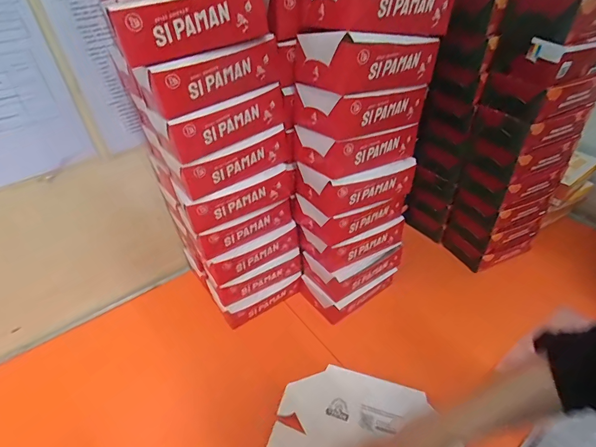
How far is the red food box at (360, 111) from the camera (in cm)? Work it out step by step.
Edges: (292, 111), (421, 114)
Real span ≈ 19.9 cm
Span in pixels = √((421 - 292)² + (114 - 111)²) = 129 px
Focal length ≈ 360 px
Depth = focal length · real span / span in pixels = 360 · 19.9 / 129 = 55.5 cm
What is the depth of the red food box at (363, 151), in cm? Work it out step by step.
Edges: (293, 152), (413, 150)
Real span ≈ 19.8 cm
Span in pixels = √((413 - 293)² + (152 - 150)²) = 120 px
Depth = focal length · real span / span in pixels = 360 · 19.8 / 120 = 59.4 cm
